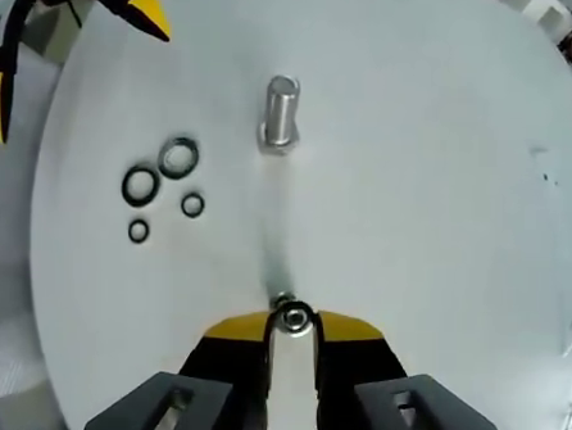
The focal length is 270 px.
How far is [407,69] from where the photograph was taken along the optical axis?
0.244 m

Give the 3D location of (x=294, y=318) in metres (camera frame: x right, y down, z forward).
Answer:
(0.004, 0.049, 0.122)

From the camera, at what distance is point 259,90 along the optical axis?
0.219 m

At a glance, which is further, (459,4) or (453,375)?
(459,4)

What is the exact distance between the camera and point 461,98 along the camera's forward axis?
0.245 meters

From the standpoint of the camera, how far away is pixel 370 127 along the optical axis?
22.0 centimetres

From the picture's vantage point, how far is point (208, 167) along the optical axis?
199 mm

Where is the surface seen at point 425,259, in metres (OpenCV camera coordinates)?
(0.112, 0.038, 0.197)

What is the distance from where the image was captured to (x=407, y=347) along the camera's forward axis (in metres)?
0.180

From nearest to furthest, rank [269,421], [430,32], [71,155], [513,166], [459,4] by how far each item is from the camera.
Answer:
[269,421], [71,155], [513,166], [430,32], [459,4]

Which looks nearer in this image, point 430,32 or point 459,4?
point 430,32

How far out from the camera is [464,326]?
0.613ft

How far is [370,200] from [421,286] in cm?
8.1

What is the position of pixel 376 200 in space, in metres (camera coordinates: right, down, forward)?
(0.071, -0.010, 0.204)

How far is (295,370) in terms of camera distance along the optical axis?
17.1cm

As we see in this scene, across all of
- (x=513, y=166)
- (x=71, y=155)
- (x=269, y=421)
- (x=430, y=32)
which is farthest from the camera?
(x=430, y=32)

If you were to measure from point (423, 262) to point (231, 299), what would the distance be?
15.0cm

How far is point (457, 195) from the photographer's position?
214mm

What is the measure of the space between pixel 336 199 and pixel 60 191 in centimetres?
24.1

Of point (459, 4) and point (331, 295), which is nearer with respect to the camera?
point (331, 295)

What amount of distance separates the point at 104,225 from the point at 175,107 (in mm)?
116

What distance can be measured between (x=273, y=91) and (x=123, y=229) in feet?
0.487

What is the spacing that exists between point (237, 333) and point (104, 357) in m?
0.160
